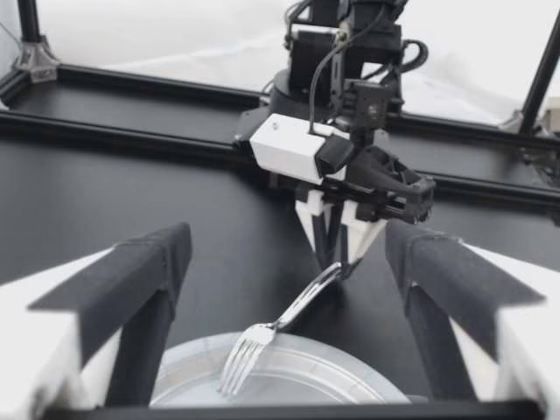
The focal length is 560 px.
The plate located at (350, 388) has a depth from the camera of sixteen inches.
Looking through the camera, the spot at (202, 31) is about thirty-seven inches away.
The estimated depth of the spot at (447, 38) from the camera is thirty-six inches.
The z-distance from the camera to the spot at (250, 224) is twenty-three inches.
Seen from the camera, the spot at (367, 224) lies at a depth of eighteen inches.
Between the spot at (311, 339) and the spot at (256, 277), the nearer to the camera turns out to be the spot at (311, 339).
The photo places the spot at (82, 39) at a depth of thirty-five inches.
